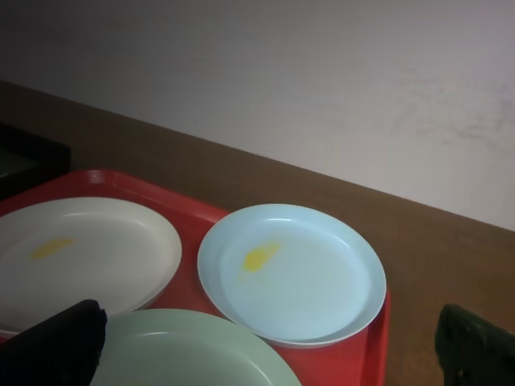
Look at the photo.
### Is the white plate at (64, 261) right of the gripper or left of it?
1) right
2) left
2) left

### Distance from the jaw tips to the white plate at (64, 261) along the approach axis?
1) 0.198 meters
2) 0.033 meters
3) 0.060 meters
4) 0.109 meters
1) 0.198 meters

